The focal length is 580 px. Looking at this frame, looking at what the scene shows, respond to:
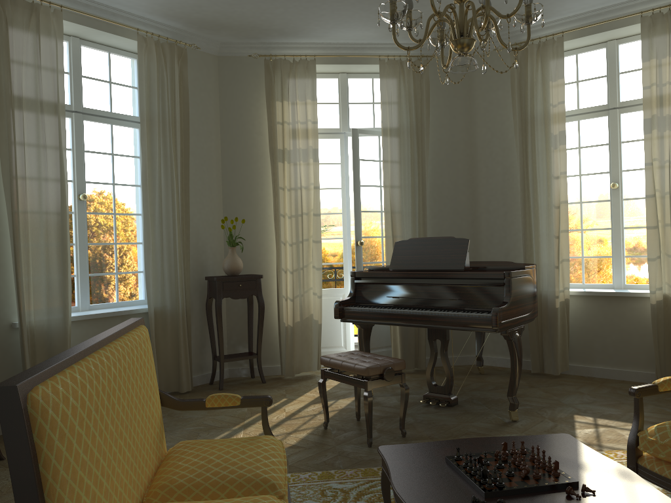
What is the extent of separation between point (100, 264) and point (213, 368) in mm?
1522

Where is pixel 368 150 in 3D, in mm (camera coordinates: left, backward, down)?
(-374, -6576, -1138)

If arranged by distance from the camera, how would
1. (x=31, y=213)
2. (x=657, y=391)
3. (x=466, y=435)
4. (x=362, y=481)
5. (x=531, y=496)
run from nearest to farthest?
(x=531, y=496) → (x=657, y=391) → (x=362, y=481) → (x=466, y=435) → (x=31, y=213)

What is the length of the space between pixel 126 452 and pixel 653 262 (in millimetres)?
4967

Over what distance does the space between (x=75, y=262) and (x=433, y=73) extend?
168 inches

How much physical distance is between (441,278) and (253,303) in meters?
2.44

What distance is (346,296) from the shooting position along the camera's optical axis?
22.1 feet

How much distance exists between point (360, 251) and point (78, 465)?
5101 millimetres

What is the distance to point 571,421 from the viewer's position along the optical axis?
4406 mm

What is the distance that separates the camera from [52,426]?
4.54ft

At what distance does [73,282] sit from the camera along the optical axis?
5.33m

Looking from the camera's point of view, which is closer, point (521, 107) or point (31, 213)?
point (31, 213)

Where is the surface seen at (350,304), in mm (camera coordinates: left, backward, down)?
(-137, -5167, 475)

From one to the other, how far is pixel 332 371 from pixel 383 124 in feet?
10.1

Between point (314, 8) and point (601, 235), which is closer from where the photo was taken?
point (314, 8)

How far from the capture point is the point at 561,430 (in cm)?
420

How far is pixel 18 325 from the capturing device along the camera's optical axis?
451 centimetres

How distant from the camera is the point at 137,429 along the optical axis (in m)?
2.07

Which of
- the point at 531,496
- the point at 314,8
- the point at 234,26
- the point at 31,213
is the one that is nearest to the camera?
the point at 531,496

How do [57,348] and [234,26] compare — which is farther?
[234,26]

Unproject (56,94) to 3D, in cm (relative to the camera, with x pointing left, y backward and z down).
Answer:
(225, -469, -127)

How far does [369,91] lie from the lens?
22.3 ft

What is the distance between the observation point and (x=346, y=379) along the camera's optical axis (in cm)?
416
